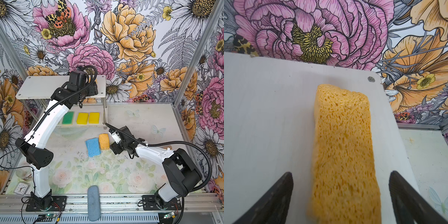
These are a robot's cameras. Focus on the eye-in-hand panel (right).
> Relative to the gripper's current aim, how far over and up or down is the orange sponge near column 342, row 135? (in centimeters)
0 centimeters right, then 2 centimeters up
> If the gripper moves 4 centimeters in the direction it points, is it still short of the orange sponge near column 342, row 135, or not?
no
